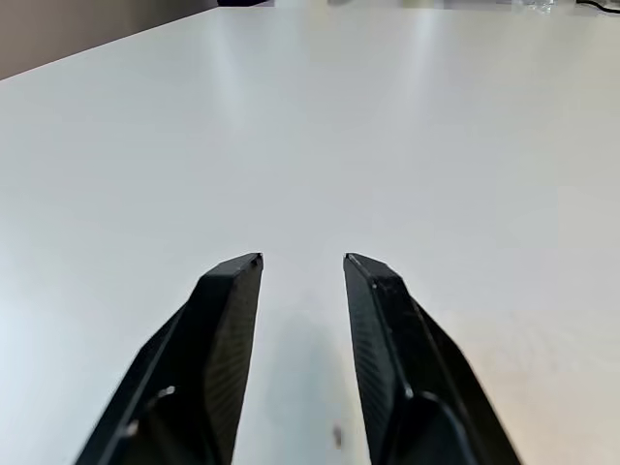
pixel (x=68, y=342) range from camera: 5 inches
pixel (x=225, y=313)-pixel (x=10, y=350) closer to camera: Pixel (x=225, y=313)
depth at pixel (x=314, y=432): 4 inches
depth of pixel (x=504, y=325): 5 inches
